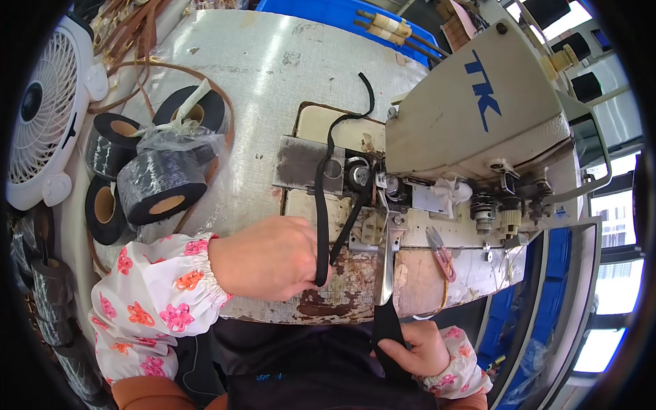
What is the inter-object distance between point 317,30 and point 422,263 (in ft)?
1.423

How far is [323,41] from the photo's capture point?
0.931 feet

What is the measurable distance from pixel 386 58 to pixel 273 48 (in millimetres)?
213

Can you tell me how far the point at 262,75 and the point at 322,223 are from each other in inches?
8.82

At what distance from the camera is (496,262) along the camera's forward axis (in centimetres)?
36.5

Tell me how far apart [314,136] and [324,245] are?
0.483 feet

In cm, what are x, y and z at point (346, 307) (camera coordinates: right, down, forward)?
(2.3, 13.1, 24.7)

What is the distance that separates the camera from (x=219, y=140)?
4.69 inches

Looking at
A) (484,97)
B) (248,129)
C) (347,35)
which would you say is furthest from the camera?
(347,35)

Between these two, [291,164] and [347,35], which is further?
[347,35]

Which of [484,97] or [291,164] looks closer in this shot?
[484,97]

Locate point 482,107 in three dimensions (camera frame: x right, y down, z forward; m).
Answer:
(0.093, -0.058, 0.091)

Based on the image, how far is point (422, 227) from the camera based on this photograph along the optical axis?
0.293 meters

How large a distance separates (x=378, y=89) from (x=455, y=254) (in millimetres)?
313

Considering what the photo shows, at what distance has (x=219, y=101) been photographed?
185 mm

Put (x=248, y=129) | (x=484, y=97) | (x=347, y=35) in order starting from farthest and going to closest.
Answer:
(x=347, y=35) > (x=248, y=129) > (x=484, y=97)

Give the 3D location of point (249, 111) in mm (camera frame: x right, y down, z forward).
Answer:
(-99, -118, 235)

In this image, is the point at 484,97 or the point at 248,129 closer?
the point at 484,97

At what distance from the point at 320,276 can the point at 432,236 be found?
0.209 m

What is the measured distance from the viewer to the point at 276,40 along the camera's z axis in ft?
0.845

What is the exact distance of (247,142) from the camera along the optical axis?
0.231 m

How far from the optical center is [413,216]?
289 millimetres

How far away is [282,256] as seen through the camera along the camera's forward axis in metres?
0.154
